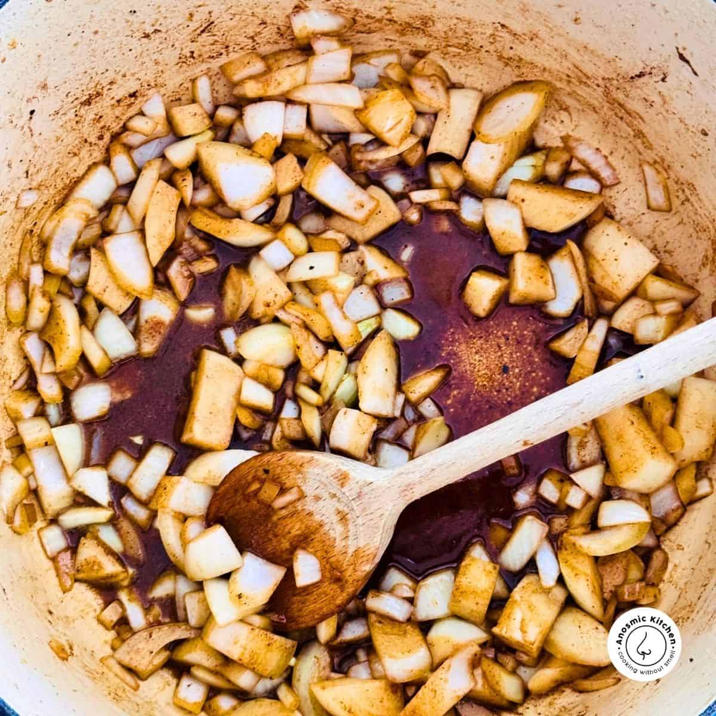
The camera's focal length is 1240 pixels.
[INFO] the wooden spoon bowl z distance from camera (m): 0.439
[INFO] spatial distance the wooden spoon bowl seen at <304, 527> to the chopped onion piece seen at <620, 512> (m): 0.113
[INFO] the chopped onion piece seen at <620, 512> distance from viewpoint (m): 0.443
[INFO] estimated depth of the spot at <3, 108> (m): 0.418
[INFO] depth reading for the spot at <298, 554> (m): 0.437
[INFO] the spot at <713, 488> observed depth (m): 0.453
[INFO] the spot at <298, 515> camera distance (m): 0.440
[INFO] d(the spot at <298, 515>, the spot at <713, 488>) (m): 0.152
